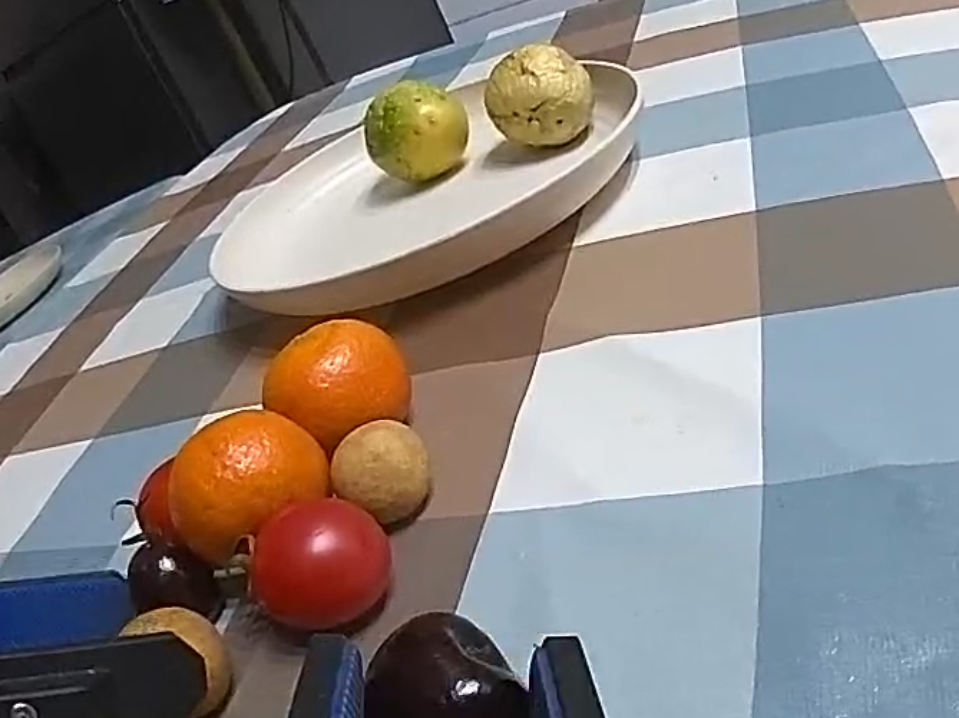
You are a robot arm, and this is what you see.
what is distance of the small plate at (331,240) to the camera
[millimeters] Estimated at 404 mm.
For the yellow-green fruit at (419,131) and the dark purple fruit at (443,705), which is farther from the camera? The yellow-green fruit is deeper.
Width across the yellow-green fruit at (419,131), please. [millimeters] 47 mm or so.
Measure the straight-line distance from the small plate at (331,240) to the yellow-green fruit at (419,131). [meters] Somewhere around 0.07 m.
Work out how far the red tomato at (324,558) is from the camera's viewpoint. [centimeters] Its depth is about 19 cm.
